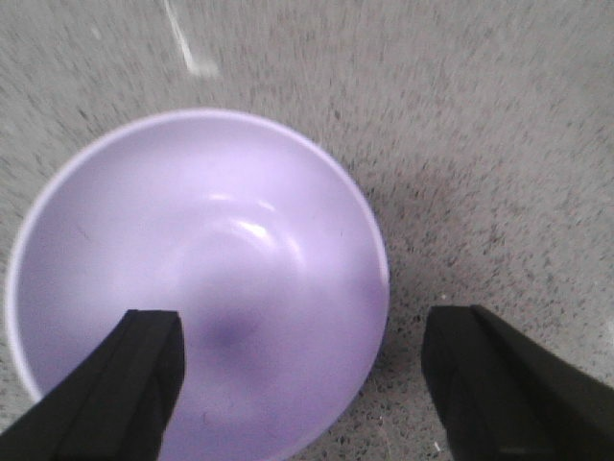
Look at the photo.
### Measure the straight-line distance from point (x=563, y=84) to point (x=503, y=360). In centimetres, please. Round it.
Around 25 cm.

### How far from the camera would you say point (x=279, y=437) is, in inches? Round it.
Around 6 in.

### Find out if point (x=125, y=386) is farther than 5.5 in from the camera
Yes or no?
No.

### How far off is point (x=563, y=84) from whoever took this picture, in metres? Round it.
Around 0.28 m.

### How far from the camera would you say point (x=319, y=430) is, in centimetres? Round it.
Around 16 cm.

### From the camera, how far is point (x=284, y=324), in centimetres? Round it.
Around 21 cm.

